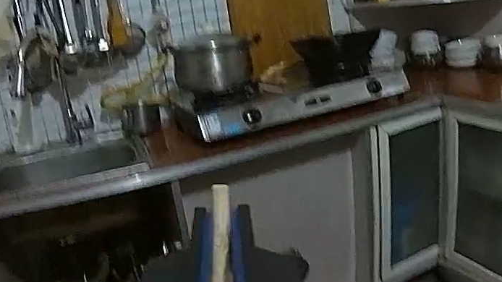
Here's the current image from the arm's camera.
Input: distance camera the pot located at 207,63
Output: 1298 millimeters
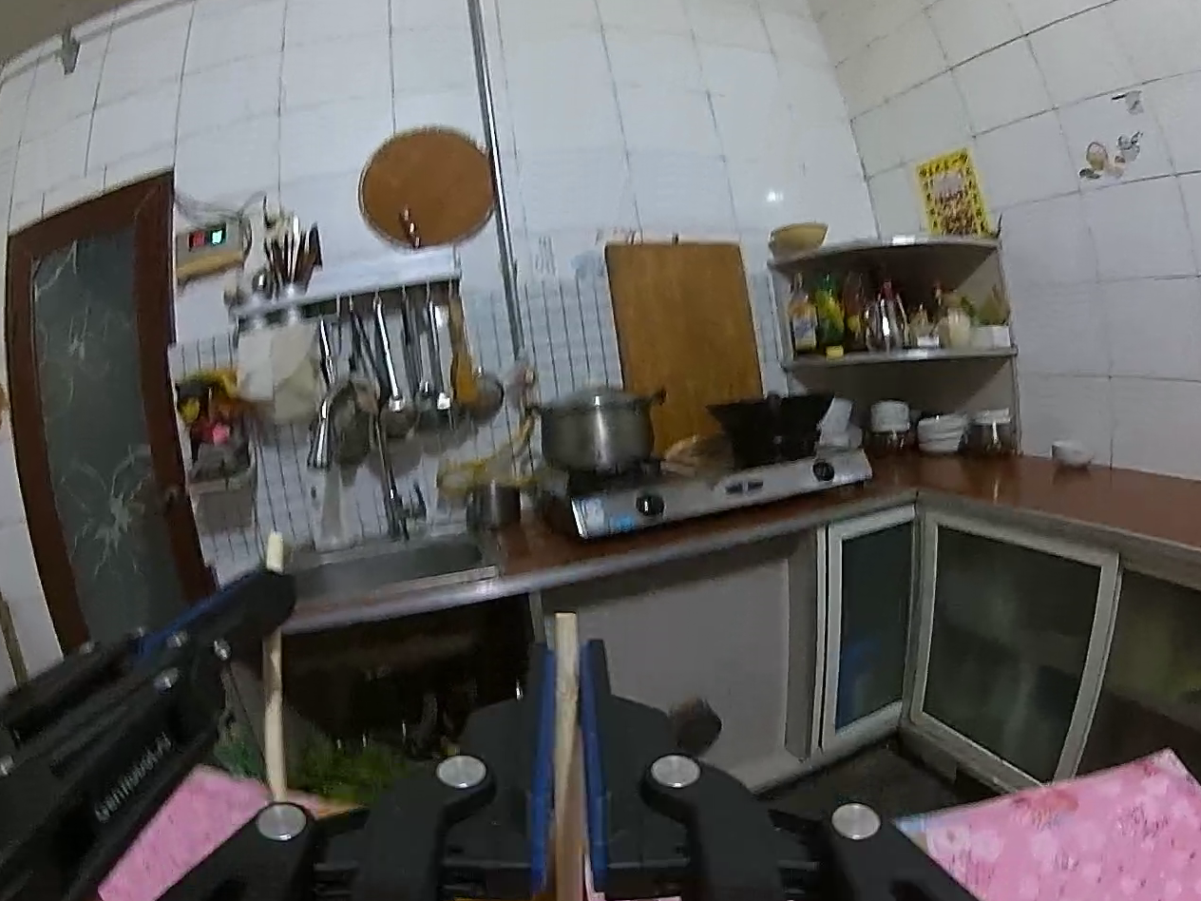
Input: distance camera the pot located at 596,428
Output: 1188 millimeters
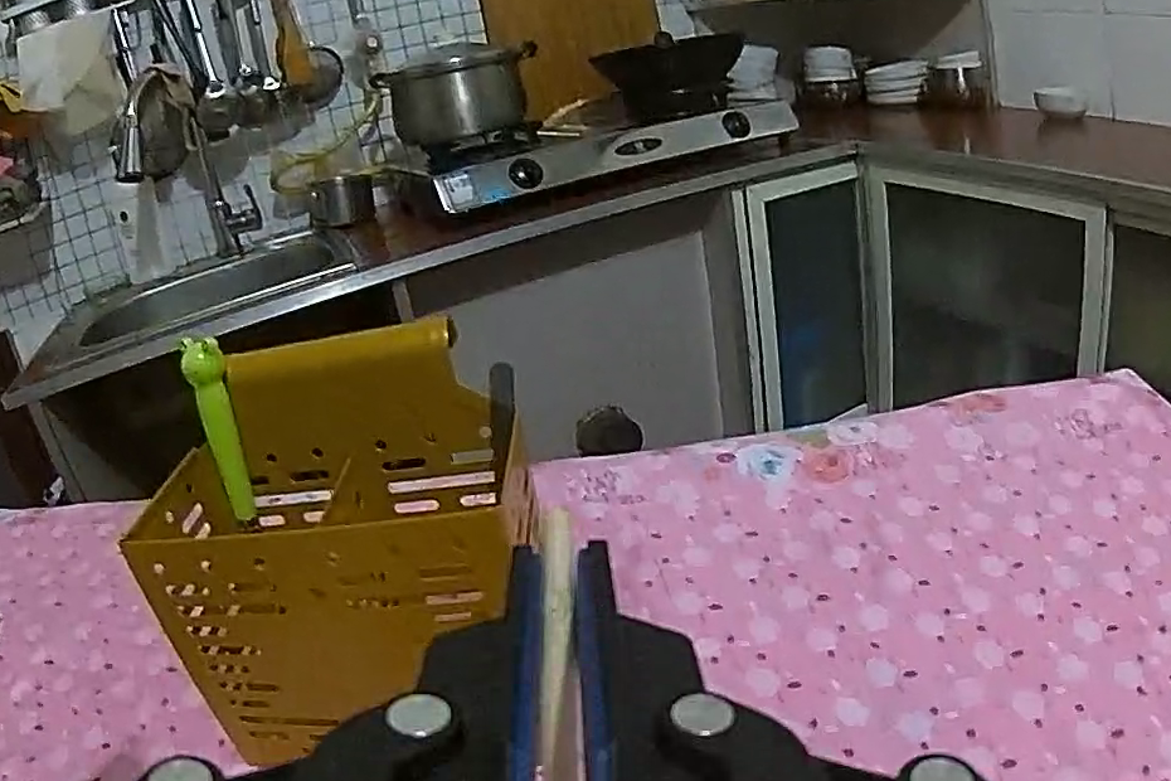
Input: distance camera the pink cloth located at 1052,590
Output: 306 millimeters
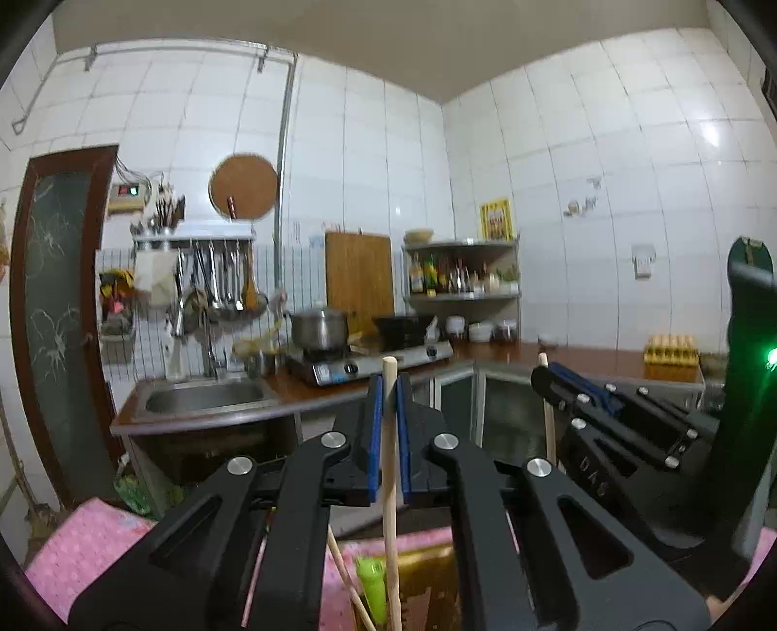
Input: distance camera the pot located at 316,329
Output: 1164 millimeters
